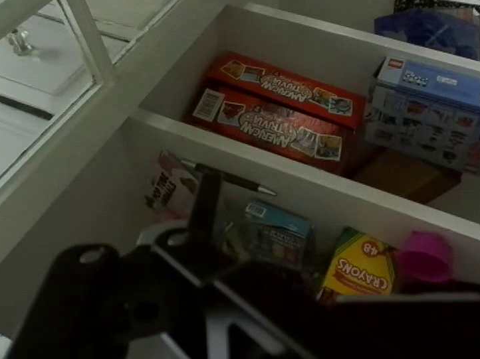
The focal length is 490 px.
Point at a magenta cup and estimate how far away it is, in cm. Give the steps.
Position in the image: (425, 255)
Edge pixels: (396, 257), (452, 257)
Span in pixels = 452 - 396 = 56 px
True span ≈ 5.9 cm
Distance from the camera = focal length · true span / span in pixels = 490 · 5.9 / 56 = 51.6 cm
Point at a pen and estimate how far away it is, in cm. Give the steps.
Position in the image: (236, 180)
Edge pixels: (181, 161), (276, 194)
Span in pixels = √((276 - 181)² + (194 - 161)²) = 101 px
True span ≈ 13.2 cm
Distance from the camera = focal length · true span / span in pixels = 490 · 13.2 / 101 = 64.0 cm
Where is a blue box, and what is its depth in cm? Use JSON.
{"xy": [439, 112], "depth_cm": 71.2}
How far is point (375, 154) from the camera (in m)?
0.836
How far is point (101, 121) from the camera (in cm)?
55.0
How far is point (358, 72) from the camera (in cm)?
81.5
